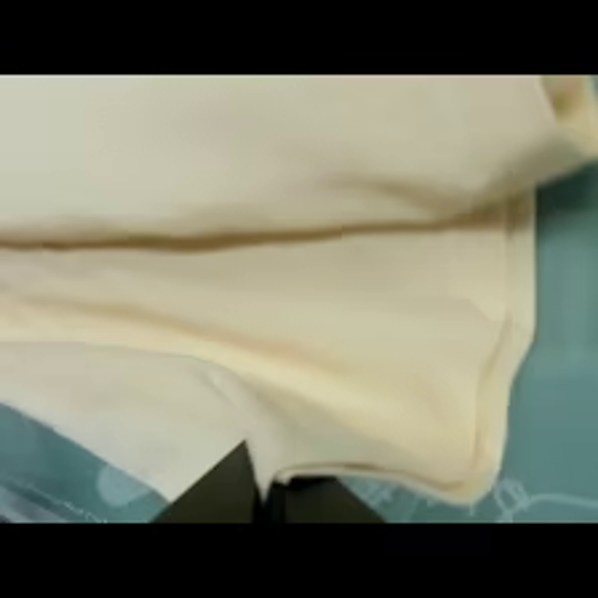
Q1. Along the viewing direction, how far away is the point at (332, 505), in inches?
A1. About 5.5 inches.

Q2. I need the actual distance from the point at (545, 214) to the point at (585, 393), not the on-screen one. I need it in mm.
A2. About 55 millimetres.

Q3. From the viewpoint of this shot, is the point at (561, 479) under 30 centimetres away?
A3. Yes.

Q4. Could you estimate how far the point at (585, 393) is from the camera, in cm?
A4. About 18.3 centimetres.

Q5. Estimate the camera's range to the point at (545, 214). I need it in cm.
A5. About 17.2 centimetres.

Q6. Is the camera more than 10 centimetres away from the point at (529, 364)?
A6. Yes.

